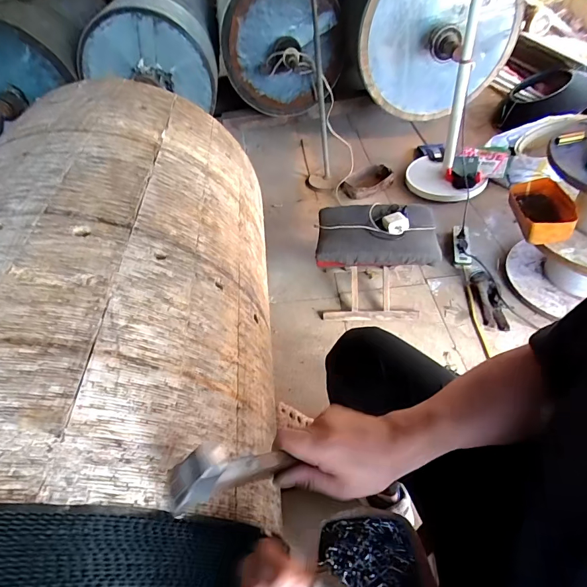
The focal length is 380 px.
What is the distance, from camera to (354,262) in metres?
0.987

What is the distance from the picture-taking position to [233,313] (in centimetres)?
53.9

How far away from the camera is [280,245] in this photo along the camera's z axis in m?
1.451

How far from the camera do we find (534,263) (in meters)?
1.199

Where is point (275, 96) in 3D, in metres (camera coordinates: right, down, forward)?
(-0.093, -1.024, 1.999)

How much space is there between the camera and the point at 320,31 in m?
1.665

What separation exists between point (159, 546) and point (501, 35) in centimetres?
203.6

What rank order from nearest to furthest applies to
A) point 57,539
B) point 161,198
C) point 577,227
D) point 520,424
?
point 57,539 < point 520,424 < point 161,198 < point 577,227

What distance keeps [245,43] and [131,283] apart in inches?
68.83

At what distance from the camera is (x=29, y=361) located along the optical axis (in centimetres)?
33.7

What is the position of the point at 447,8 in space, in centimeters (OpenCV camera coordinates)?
(57.7, -106.9, 143.5)

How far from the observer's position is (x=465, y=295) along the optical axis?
1188 millimetres

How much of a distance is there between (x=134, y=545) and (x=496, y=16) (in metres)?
2.027

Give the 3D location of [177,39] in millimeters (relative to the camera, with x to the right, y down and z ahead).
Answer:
(-474, -1040, 1583)

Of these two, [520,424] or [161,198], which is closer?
[520,424]

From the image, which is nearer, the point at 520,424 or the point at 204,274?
the point at 520,424

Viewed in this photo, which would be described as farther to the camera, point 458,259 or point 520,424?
point 458,259

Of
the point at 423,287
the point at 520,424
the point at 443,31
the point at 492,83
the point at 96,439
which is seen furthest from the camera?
the point at 492,83

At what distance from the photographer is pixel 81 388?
0.337m

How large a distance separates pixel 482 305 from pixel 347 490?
3.175 feet

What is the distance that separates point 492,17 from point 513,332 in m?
1.296

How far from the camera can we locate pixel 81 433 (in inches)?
12.36

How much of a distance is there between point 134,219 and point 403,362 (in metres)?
0.437
